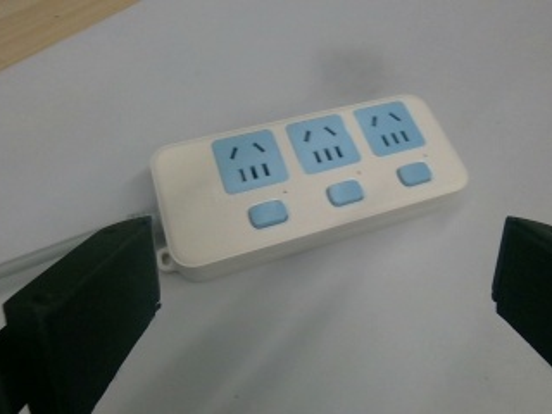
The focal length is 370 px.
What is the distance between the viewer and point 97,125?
238 millimetres

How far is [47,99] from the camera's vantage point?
0.245 m

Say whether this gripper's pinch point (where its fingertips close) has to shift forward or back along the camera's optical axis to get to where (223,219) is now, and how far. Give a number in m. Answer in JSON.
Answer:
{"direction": "forward", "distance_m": 0.072}

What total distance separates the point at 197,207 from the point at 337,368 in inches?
4.16

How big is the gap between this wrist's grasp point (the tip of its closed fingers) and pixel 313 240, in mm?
85

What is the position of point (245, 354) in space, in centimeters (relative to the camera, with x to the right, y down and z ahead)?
(-1.5, 7.3, 18.5)

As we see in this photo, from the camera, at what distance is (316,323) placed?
0.193 metres

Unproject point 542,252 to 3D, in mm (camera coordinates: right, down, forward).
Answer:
(56, 10, 76)

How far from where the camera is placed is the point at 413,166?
7.98 inches

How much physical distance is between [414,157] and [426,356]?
0.349 feet

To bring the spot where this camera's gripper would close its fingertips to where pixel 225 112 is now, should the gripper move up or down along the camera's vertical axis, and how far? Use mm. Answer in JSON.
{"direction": "up", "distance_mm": 69}

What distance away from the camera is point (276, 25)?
0.289m

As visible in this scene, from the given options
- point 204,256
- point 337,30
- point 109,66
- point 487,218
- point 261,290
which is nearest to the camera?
point 204,256

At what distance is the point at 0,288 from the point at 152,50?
0.178 meters

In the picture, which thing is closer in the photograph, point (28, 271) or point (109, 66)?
point (28, 271)

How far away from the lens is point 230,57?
27.0 cm

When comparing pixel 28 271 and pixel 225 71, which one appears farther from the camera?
pixel 225 71

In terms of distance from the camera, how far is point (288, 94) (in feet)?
0.850

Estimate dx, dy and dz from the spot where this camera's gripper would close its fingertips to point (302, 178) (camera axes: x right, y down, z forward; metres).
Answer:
(-0.001, -0.021, 0.084)

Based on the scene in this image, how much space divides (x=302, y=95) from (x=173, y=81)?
89 millimetres

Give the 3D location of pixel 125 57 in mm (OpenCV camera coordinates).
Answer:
(-105, -105, 264)

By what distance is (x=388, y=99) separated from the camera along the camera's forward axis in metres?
0.226

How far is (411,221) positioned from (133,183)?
0.547 feet

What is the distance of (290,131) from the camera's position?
0.208 m

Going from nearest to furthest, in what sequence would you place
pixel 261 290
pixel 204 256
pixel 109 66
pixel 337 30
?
pixel 204 256 → pixel 261 290 → pixel 109 66 → pixel 337 30

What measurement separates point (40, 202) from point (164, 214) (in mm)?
84

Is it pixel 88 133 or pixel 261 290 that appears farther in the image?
pixel 88 133
